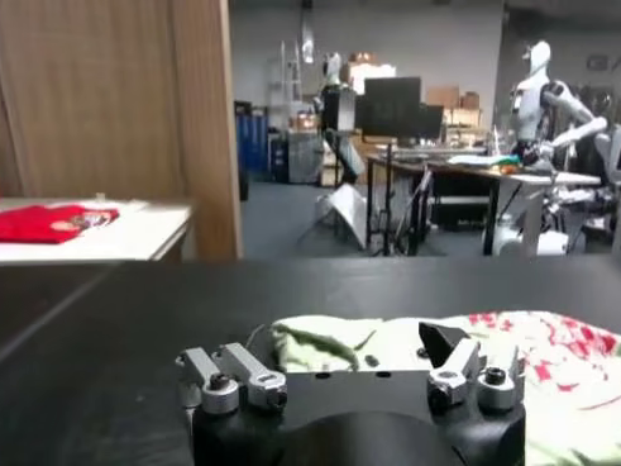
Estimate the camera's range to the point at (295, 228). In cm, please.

397.4 cm

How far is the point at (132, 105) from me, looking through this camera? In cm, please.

136.4 cm

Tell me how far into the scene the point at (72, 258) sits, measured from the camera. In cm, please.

71.0 cm

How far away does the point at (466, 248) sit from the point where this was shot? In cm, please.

336.8 cm

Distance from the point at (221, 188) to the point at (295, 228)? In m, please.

2.840 m

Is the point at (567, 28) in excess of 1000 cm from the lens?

No

